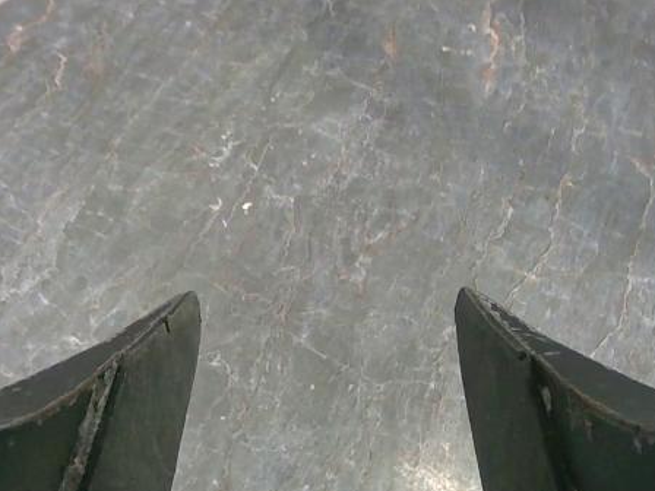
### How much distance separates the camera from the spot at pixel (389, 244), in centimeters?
45.3 cm

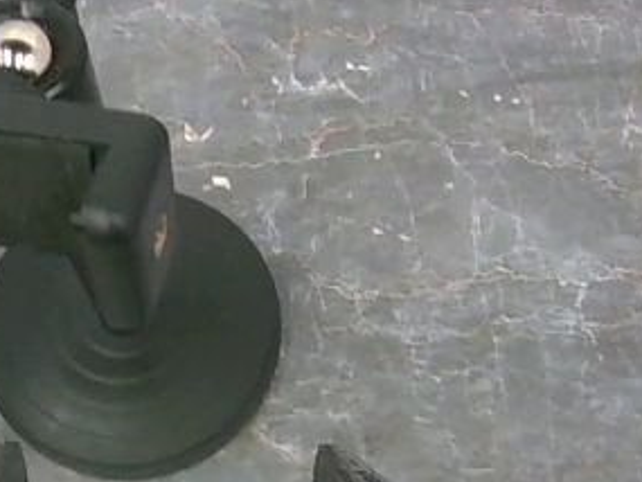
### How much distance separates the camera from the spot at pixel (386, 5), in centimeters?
39.4 cm

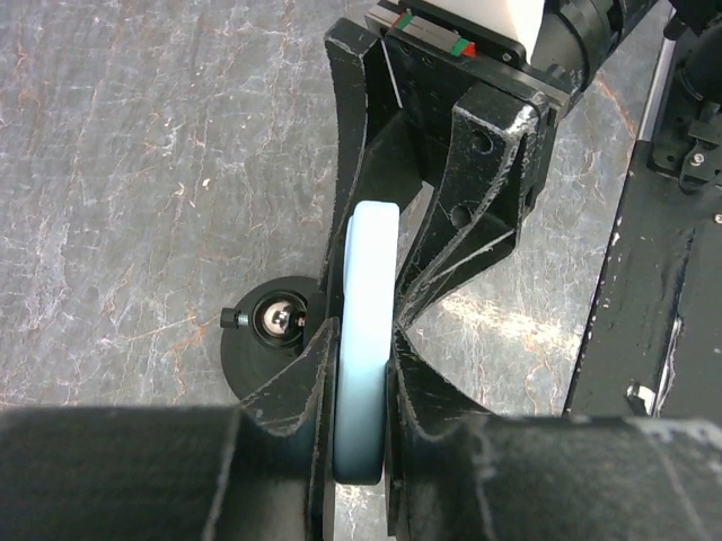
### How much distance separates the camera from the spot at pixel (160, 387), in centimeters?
36.0 cm

